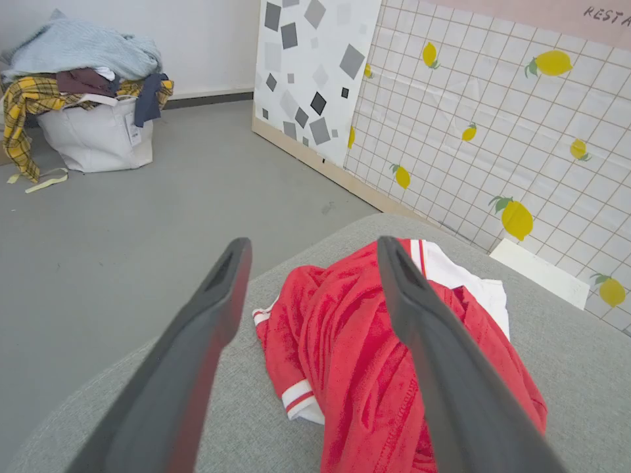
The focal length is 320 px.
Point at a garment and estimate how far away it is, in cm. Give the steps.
Pixel: (70, 45)
Edge pixels: (17, 46), (153, 43)
Apparent size = √((153 − 17)² + (46 − 43)²) = 136 px
Physical size ≈ 39.6 cm
Depth = focal length × physical size / apparent size = 320 × 39.6 / 136 = 93.2 cm
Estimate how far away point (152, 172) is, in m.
1.16
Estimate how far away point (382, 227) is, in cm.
46.6
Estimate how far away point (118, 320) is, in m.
0.69
